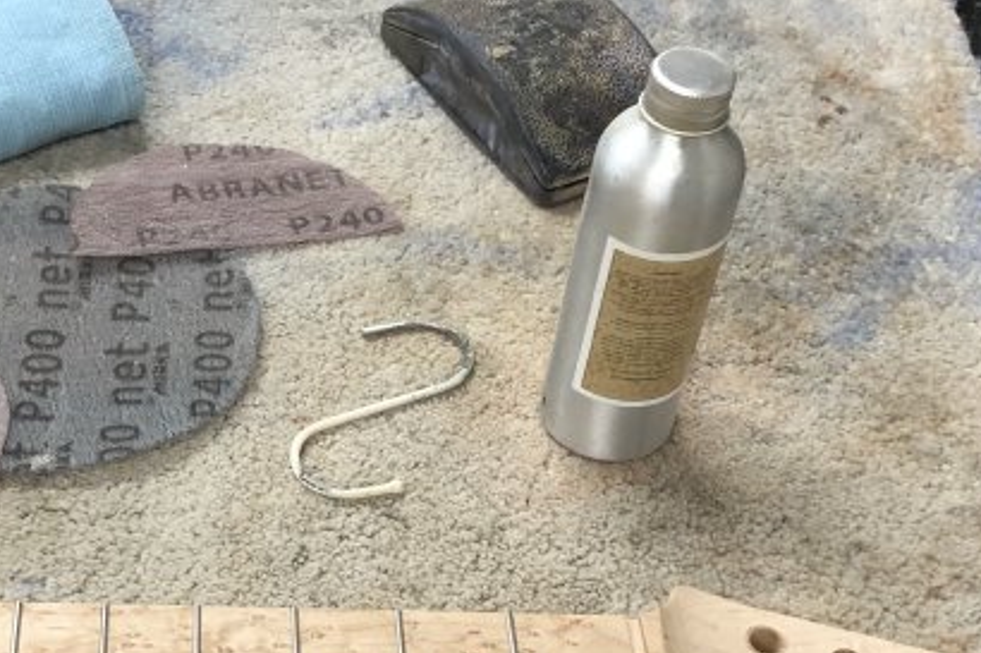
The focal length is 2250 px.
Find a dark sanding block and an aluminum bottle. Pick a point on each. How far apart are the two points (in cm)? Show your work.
Dark sanding block: at (527, 70), depth ≈ 85.3 cm
Aluminum bottle: at (647, 259), depth ≈ 70.8 cm
Offset across the image ≈ 8.7 cm
Depth offset = 85.3 − 70.8 = 14.5 cm
Straight-line distance = √(offset across the image² + depth offset²) = √(8.7² + 14.5²) = 16.9 cm
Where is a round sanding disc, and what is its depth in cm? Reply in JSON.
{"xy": [75, 324], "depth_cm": 80.7}
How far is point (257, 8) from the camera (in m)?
0.94
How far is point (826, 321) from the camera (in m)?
0.81
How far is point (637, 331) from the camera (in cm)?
72.8
